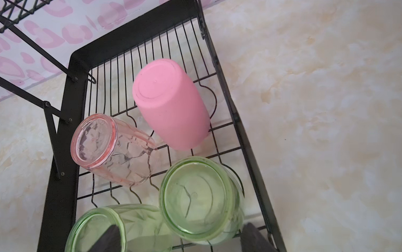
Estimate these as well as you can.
Operator: More than 10 cm between the camera and the upturned pink cup at pixel 170,111? Answer yes or no.
Robot: Yes.
Operator: Depth-wise, which is further back, point 103,219 or point 65,188?
Robot: point 65,188
Operator: Is the green cup at pixel 146,235 at less than 6.6 cm from the camera? Answer yes or no.
Robot: No.
Operator: Under 8 cm from the camera, point 101,158? Answer yes or no.
Robot: No.
Operator: Is point 132,23 or is point 330,159 the farther one from the camera?
Robot: point 132,23
Operator: Which one is more distant from the lens: point 352,206 or point 324,130?
Robot: point 324,130
